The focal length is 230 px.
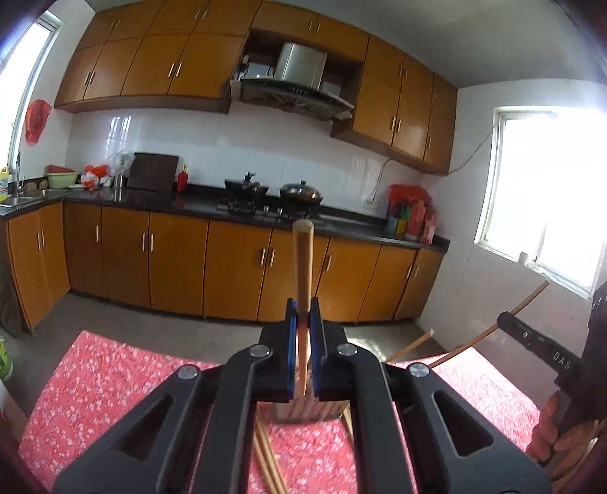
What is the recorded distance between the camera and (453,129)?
5.711 feet

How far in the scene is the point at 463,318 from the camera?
1.55 metres

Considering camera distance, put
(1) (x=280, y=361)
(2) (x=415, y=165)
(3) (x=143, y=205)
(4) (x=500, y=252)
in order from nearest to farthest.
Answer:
(1) (x=280, y=361) < (3) (x=143, y=205) < (4) (x=500, y=252) < (2) (x=415, y=165)

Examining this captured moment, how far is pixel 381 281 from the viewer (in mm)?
1737

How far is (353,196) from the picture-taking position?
2082 mm

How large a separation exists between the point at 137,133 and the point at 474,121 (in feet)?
9.85

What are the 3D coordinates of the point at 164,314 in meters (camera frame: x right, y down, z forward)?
(-0.979, 0.471, 1.390)

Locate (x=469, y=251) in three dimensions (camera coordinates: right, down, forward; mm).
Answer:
(1404, 29, 1605)

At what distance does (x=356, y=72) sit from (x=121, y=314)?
100.36 inches

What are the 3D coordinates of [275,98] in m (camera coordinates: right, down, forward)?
(-0.196, -1.077, 1.431)

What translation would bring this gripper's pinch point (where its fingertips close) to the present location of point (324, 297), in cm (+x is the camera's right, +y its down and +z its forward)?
(15.4, 32.1, 151.4)

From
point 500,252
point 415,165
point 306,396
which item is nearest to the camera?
point 306,396

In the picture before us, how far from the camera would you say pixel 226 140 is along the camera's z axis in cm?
164.7

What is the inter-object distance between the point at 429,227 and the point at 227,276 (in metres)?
1.68

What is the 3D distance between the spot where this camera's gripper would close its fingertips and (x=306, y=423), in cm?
35.5

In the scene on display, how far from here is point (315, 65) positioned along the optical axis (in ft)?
4.40

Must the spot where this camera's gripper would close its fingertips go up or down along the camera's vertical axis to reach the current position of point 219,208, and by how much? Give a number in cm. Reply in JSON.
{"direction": "up", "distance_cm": 28.7}

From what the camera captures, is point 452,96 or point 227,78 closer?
point 227,78

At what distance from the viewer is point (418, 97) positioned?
1.55 m

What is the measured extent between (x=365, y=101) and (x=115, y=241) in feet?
6.56

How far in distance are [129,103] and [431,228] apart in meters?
2.73

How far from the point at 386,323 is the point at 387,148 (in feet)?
5.06

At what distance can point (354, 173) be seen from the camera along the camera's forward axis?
201.6 cm

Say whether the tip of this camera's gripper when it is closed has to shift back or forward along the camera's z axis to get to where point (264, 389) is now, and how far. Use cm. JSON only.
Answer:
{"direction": "back", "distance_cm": 7.2}

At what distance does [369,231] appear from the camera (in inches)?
71.82

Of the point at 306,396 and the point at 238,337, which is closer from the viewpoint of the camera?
the point at 306,396

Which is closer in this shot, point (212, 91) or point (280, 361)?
point (280, 361)
